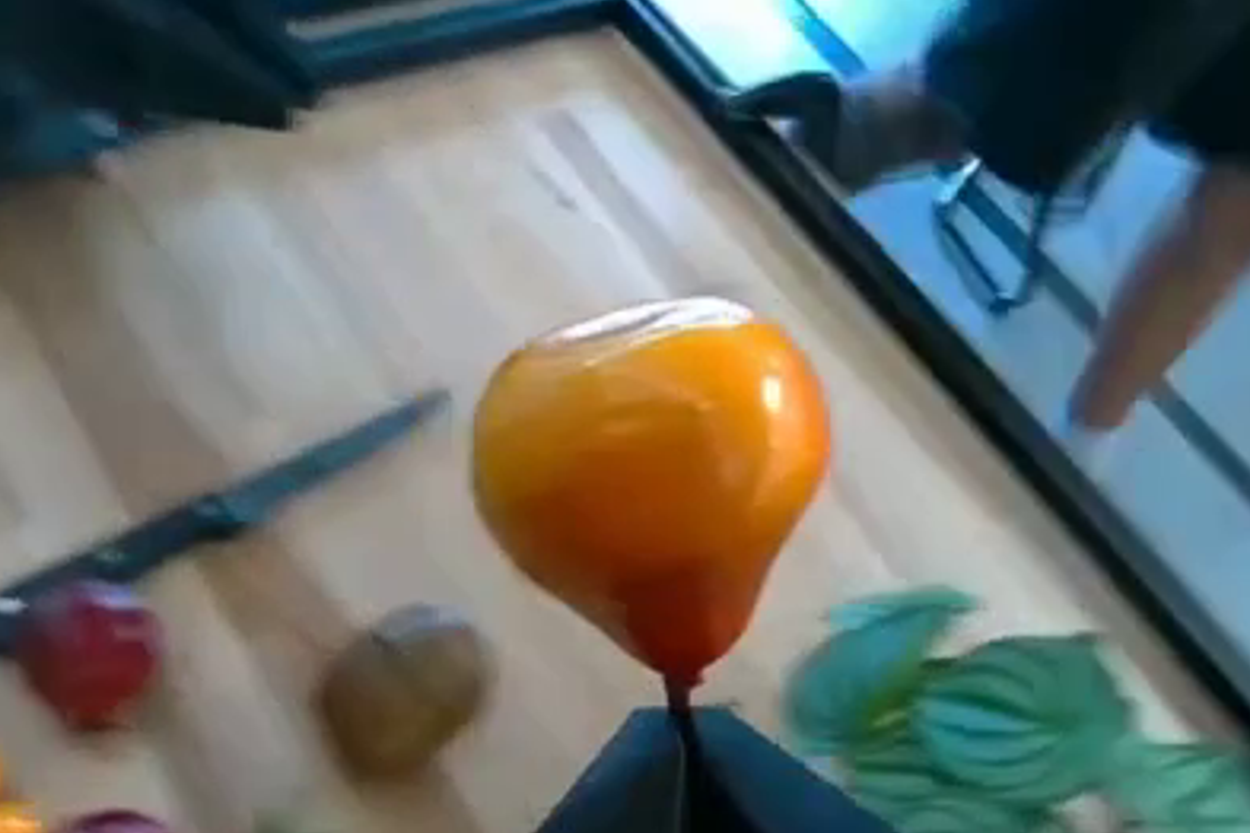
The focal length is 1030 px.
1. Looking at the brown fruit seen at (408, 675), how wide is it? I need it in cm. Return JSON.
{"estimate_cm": 6.2}
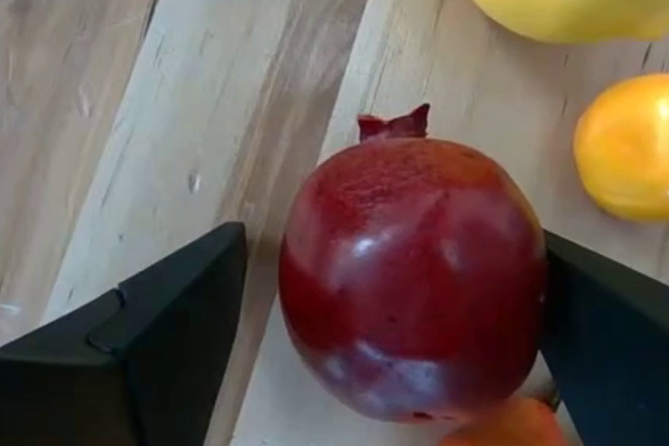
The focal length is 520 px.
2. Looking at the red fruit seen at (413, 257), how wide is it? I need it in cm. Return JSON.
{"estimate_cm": 4.7}
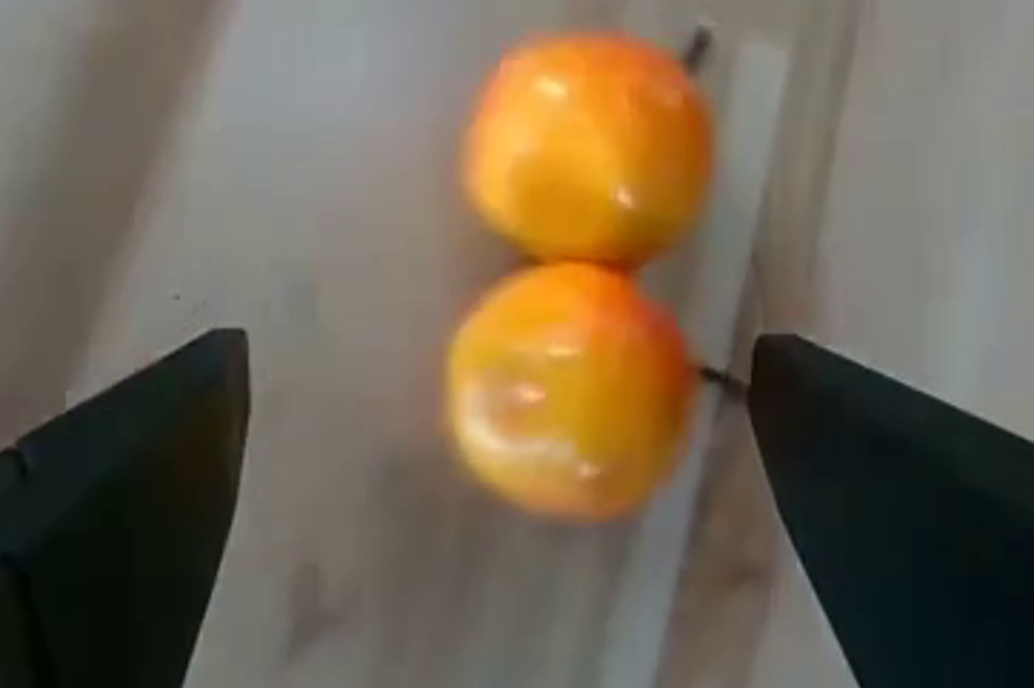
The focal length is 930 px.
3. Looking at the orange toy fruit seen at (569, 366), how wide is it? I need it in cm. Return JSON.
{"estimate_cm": 2.9}
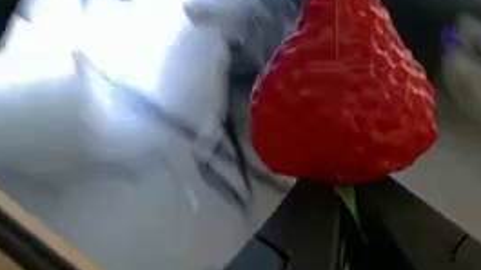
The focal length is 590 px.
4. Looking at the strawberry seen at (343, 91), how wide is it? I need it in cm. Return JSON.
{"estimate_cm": 3.2}
